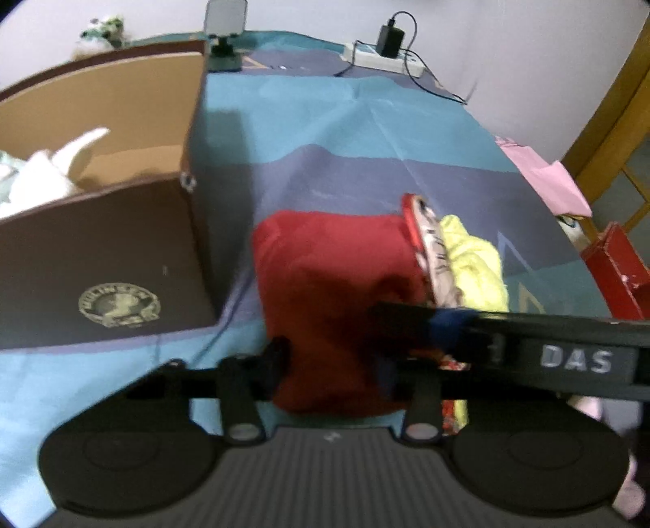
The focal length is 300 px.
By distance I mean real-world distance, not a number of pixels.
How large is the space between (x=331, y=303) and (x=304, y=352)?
0.090ft

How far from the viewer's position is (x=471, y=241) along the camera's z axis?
22.3cm

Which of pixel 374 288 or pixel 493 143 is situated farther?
pixel 493 143

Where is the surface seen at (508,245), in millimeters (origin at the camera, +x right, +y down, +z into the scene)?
(186, -27, 286)

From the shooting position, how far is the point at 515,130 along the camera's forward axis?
2.849 ft

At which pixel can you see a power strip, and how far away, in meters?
(382, 61), 0.499 meters

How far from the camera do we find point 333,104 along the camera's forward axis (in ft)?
1.187

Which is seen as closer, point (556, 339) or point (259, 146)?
point (556, 339)

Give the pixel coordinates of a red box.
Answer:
(617, 267)

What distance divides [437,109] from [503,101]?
534 mm

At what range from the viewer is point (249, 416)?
2.50 inches

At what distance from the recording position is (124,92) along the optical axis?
189 mm

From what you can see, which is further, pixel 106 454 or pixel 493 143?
pixel 493 143

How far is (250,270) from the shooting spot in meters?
0.196

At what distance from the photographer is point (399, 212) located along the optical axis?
0.879ft

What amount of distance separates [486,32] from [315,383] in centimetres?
88.0

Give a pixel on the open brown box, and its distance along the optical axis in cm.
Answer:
(101,264), 9.4 cm

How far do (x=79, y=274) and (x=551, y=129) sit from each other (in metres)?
1.371

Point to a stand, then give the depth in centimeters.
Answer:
(226, 24), 34.9 centimeters

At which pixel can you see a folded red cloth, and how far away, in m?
[336,276], 0.151 m

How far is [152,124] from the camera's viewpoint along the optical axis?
0.227 meters

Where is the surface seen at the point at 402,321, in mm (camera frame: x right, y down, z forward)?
(29, 21, 124)
